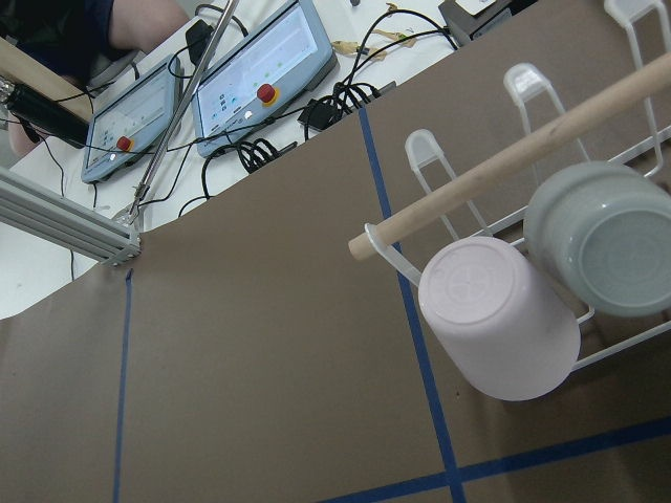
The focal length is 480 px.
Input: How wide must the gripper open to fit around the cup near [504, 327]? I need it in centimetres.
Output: 6.1
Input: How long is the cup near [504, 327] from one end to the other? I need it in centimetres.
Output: 9.4
